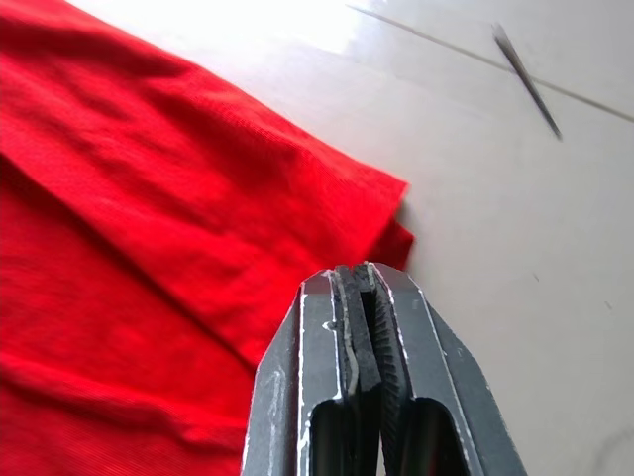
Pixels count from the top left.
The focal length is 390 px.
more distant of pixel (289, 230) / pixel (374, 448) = Pixel (289, 230)
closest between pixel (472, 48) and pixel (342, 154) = Pixel (342, 154)
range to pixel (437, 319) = 2.8 in
